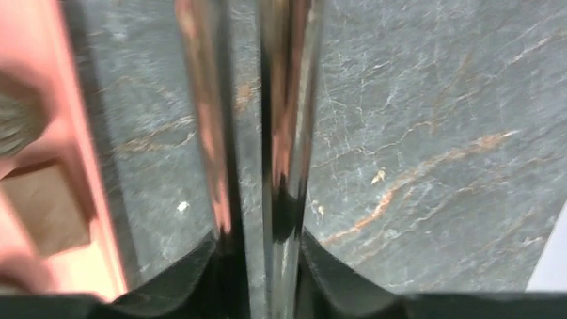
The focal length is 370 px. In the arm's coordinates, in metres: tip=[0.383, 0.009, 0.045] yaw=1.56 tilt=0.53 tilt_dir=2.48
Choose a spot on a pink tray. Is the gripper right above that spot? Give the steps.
Pink tray: pixel (14, 23)
Going straight down, the gripper lands at: (236, 188)
Error right in the picture ≈ -0.074 m
Error up in the picture ≈ 0.076 m
Picture right, in the arm's axes = (cos(yaw), sin(yaw)) = (cos(1.56), sin(1.56)) = (0.011, 1.000)
Picture up, in the arm's axes = (-sin(yaw), cos(yaw)) = (-1.000, 0.011)
Move = error right × picture right + error up × picture up = -0.074 × (0.011, 1.000) + 0.076 × (-1.000, 0.011) = (-0.077, -0.073) m
Goal = tip + move = (0.383, 0.009) + (-0.077, -0.073) = (0.306, -0.064) m
Length of the move = √((-0.077)² + (-0.073)²) = 0.106 m
Lined up (within 0.02 m)? 0.106 ≥ 0.02, so no
